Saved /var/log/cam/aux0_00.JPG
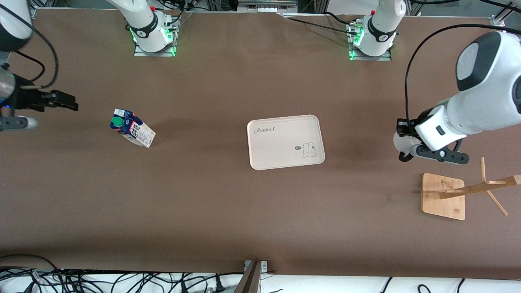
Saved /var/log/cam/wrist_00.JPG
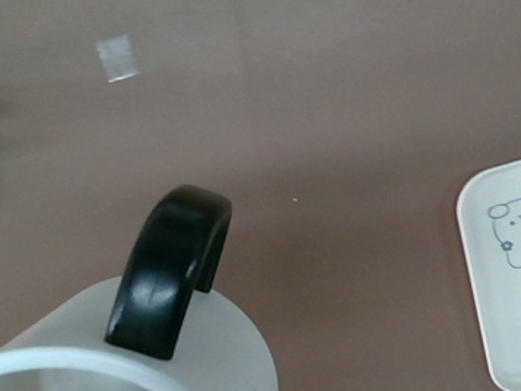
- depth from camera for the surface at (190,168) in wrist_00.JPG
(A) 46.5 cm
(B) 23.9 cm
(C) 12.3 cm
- A
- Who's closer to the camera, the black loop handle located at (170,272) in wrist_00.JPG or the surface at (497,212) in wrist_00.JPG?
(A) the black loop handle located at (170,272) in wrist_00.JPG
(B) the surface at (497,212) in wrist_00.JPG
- A
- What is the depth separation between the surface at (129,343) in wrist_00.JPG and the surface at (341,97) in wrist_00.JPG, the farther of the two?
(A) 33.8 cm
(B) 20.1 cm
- A
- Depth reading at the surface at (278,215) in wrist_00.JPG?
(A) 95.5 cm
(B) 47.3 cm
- B
